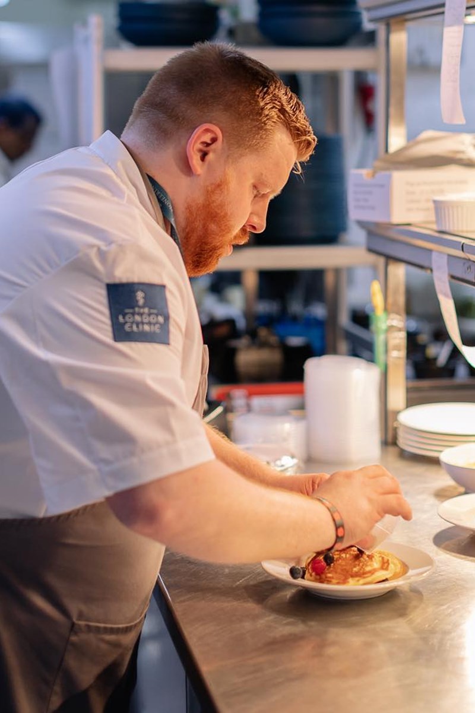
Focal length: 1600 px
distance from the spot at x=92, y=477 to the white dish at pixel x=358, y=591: 0.52 m
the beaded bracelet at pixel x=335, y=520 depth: 2.42 m
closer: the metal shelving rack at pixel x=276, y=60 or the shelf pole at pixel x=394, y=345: the shelf pole
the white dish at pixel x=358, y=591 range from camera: 2.48 m
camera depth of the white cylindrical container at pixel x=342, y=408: 3.17 m
